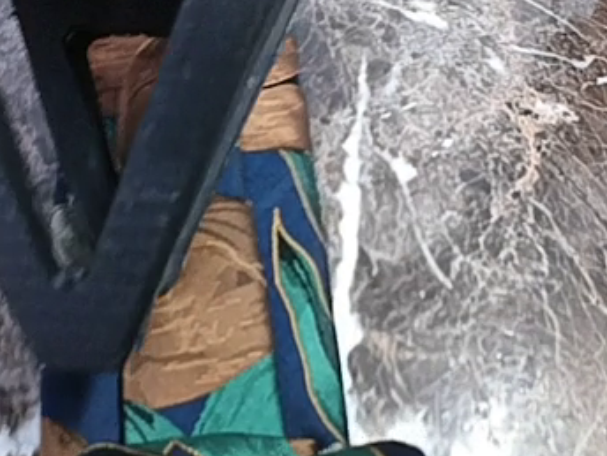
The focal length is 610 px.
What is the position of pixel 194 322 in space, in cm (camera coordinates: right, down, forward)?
(-2.2, 1.9, 12.3)

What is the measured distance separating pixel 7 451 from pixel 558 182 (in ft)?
0.530

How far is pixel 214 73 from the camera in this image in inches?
2.80

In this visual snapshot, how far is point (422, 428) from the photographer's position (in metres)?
0.123

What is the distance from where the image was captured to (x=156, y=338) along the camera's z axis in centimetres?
12.1

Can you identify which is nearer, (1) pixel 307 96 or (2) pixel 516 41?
(1) pixel 307 96

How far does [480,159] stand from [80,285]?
0.124 m

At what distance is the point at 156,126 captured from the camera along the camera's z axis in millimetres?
74

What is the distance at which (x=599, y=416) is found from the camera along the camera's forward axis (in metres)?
0.128

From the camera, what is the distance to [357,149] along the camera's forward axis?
168 millimetres

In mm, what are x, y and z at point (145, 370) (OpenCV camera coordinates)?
(-32, 29, 117)

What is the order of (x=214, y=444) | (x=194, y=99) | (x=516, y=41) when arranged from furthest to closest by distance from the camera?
(x=516, y=41) → (x=214, y=444) → (x=194, y=99)

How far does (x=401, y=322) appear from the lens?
0.138 m

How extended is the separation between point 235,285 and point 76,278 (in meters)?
0.047

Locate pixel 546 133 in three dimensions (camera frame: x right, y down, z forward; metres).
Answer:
(0.077, -0.031, 0.181)

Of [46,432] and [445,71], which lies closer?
[46,432]

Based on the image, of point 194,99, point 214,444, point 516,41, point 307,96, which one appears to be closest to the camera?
point 194,99

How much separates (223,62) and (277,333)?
6.7 cm

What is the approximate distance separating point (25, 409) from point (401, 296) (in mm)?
90

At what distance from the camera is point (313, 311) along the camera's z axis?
12.9 centimetres

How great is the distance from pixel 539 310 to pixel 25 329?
117 millimetres

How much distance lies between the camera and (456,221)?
15.6 centimetres
